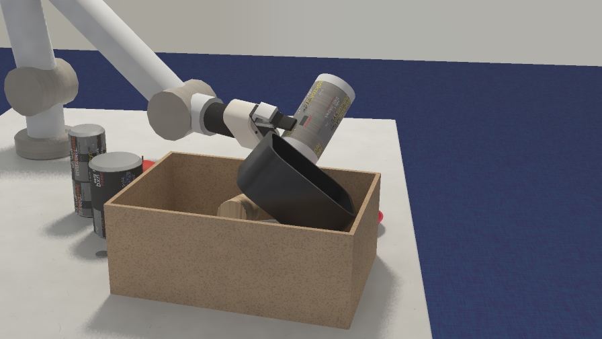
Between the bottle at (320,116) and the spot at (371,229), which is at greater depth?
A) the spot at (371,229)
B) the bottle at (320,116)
B

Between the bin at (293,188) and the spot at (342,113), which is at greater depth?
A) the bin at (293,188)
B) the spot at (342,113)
B

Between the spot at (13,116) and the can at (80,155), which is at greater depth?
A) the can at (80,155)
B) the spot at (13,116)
B

